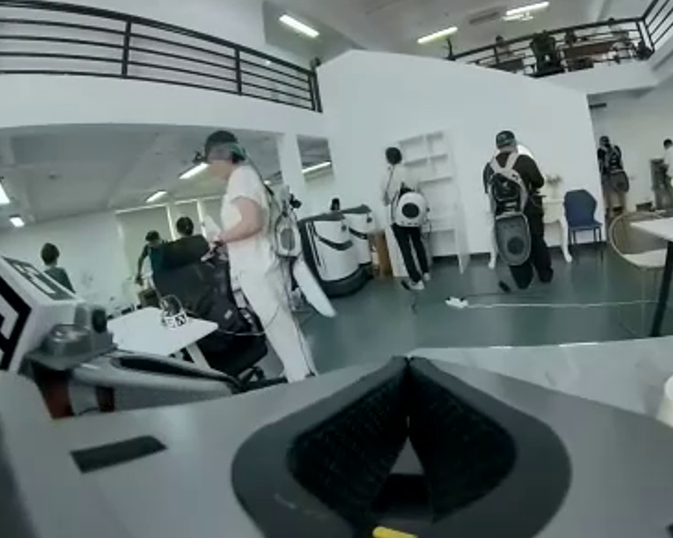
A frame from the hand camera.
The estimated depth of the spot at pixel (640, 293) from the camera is 1.5m.
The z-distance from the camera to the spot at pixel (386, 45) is 6.1m.
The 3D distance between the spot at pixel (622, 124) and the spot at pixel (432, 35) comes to 5.7m.
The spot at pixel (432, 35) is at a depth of 5.9m.
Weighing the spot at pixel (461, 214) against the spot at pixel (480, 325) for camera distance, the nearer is the spot at pixel (480, 325).
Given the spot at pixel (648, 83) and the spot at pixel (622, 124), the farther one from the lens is the spot at pixel (622, 124).
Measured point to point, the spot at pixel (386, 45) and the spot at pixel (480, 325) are 7.7m apart.
